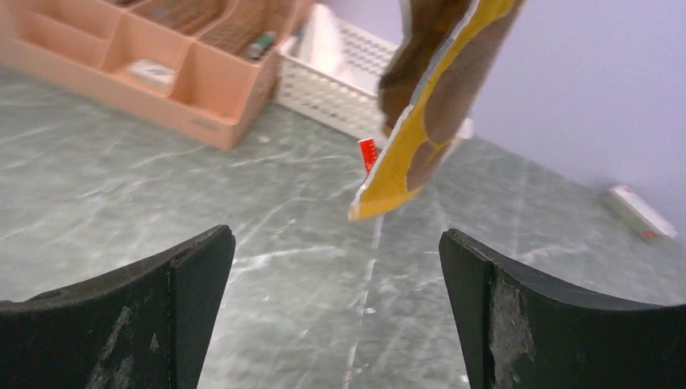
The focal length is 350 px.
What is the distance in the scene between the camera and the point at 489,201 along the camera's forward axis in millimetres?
561

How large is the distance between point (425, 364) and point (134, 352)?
31.2cm

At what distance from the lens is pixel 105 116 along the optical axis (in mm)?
402

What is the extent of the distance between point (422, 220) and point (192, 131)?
313 millimetres

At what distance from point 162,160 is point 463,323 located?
0.374m

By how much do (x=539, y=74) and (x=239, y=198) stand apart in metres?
0.546

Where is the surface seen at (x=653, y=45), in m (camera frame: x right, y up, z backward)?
(0.477, 0.230, -0.545)

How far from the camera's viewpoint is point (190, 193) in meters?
0.374

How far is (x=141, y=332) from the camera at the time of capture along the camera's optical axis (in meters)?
0.086

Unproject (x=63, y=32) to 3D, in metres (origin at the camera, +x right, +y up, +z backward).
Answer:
(-0.321, 0.179, -0.390)

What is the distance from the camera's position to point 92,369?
0.070m

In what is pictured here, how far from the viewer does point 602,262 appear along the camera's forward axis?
21.92 inches

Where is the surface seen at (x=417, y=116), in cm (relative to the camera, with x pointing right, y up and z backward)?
(4.9, 5.5, -25.2)

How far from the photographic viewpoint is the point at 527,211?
0.579 metres

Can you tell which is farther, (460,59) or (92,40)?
(92,40)

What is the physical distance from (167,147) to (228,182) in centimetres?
8.4

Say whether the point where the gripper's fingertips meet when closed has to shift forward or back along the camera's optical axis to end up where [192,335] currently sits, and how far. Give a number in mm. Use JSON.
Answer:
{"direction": "back", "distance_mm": 37}

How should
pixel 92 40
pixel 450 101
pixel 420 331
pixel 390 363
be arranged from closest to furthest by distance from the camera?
1. pixel 450 101
2. pixel 390 363
3. pixel 420 331
4. pixel 92 40

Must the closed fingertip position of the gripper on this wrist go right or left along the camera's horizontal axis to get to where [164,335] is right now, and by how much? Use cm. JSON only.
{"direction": "left", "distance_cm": 4.5}

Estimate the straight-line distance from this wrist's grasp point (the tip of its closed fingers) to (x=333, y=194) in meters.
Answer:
0.301

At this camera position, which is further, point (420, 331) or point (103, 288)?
point (420, 331)

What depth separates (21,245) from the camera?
0.283 m

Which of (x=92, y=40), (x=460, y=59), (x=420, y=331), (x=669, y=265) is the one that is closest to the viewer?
(x=460, y=59)

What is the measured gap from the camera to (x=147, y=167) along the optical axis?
0.376 metres

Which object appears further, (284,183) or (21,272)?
(284,183)

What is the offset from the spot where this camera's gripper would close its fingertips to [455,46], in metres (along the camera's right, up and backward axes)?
(0.072, 0.110, -0.069)

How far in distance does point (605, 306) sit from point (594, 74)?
67.8 centimetres
